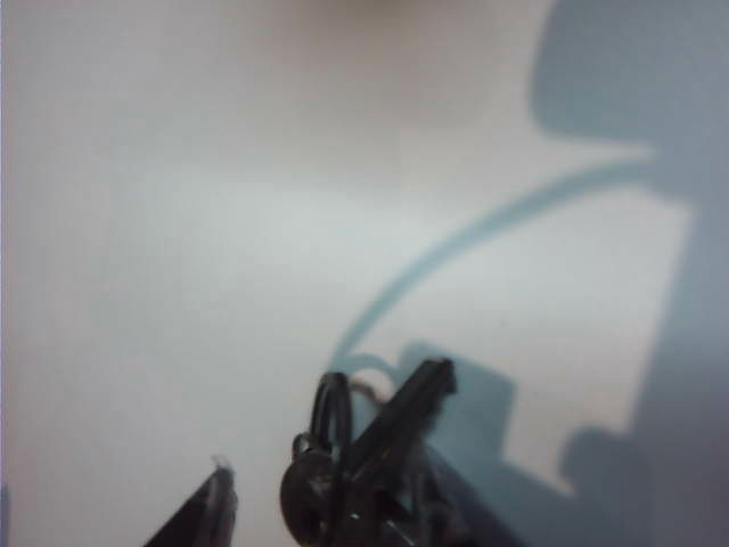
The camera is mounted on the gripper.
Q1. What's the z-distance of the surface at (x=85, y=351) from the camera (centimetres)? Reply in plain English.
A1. Relative to the camera, the surface at (x=85, y=351) sits at a depth of 23.6 cm.

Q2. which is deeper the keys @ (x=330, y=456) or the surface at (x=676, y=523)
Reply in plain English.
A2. Of the keys @ (x=330, y=456) and the surface at (x=676, y=523), the more remote from the camera is the keys @ (x=330, y=456).

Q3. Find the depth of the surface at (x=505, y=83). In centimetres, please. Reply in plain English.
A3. The estimated depth of the surface at (x=505, y=83) from the camera is 9.4 cm.

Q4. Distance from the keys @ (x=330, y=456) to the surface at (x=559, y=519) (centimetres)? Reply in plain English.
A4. Straight-line distance, the surface at (x=559, y=519) to the keys @ (x=330, y=456): 4.7 cm.

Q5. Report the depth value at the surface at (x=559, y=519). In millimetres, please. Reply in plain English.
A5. The range from the camera to the surface at (x=559, y=519) is 92 mm.

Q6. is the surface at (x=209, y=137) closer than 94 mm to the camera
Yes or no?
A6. no

